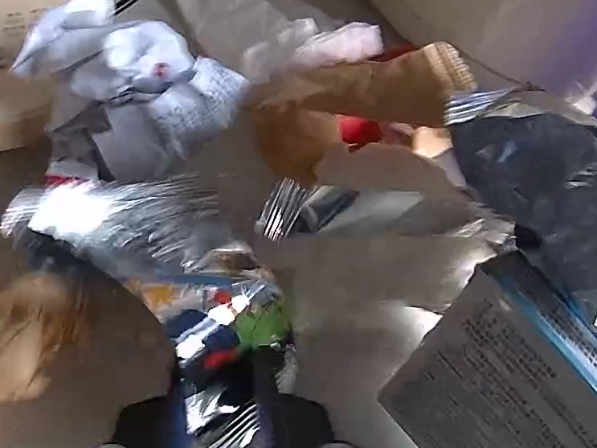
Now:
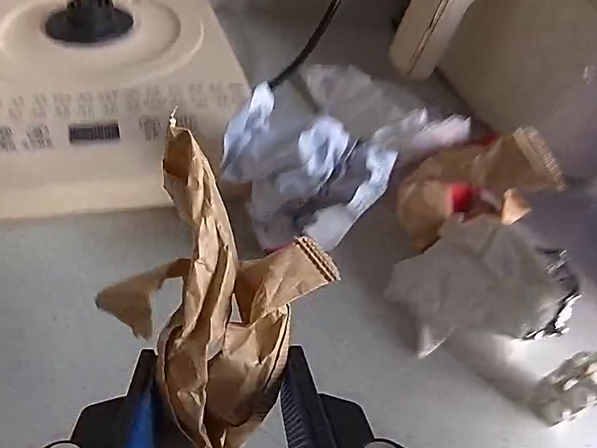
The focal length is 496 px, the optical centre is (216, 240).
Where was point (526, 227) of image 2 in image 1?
[448, 161]
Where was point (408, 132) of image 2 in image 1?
[289, 45]
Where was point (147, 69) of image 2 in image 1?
out of view
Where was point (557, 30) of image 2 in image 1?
out of view
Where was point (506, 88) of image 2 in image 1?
out of view
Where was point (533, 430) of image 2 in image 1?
hidden
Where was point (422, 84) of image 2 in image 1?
out of view
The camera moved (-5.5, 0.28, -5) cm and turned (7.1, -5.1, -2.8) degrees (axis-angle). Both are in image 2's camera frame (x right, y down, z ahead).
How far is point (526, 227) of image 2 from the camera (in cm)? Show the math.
Match in image 1: (448, 161)
Lens distortion: too large to triangulate
Depth by eye ≈ 27.3 cm
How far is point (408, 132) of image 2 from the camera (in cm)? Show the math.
Match in image 1: (289, 45)
Lens distortion: too large to triangulate
Depth by eye ≈ 25.4 cm
